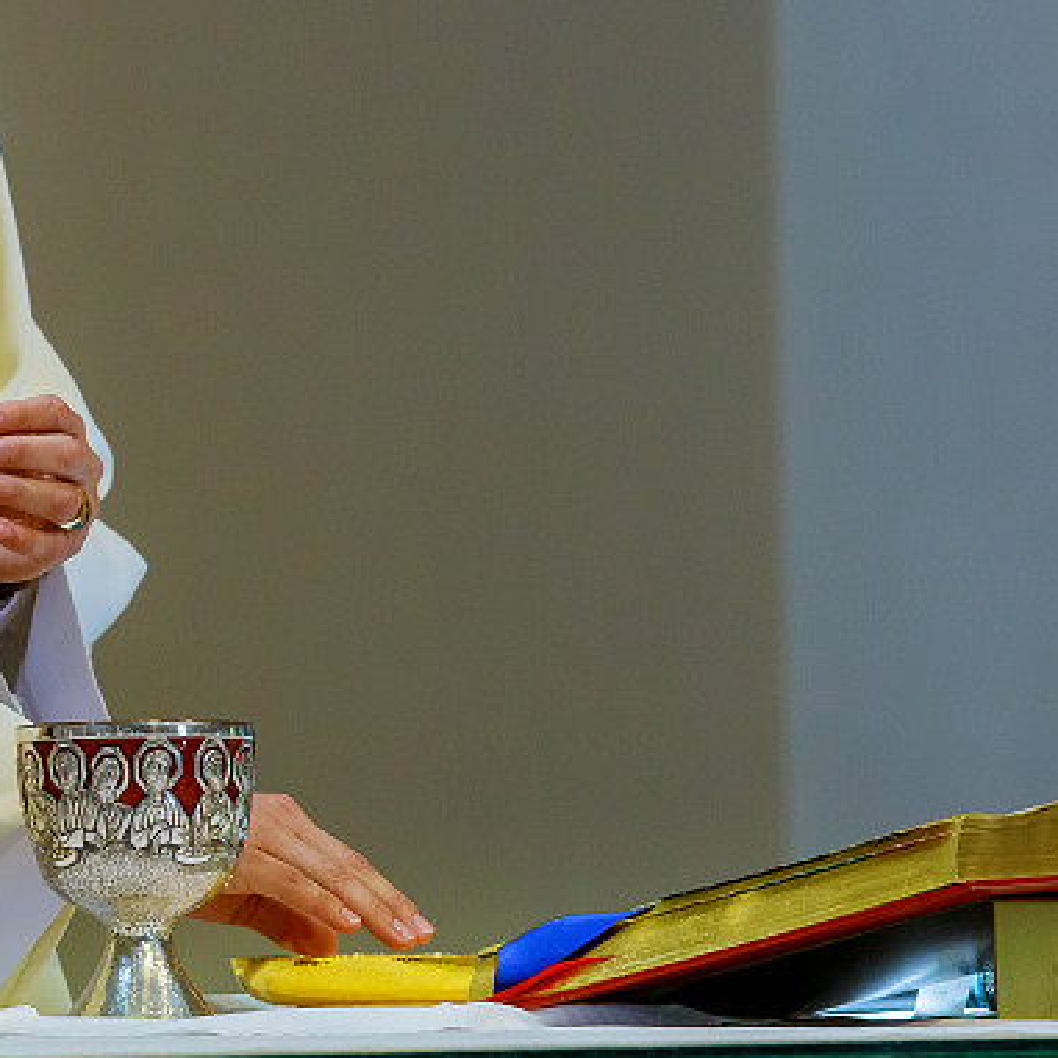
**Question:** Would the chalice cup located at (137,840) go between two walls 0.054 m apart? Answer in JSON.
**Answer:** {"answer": false}

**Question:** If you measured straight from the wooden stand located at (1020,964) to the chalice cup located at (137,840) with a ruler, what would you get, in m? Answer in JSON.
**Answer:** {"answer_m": 0.51}

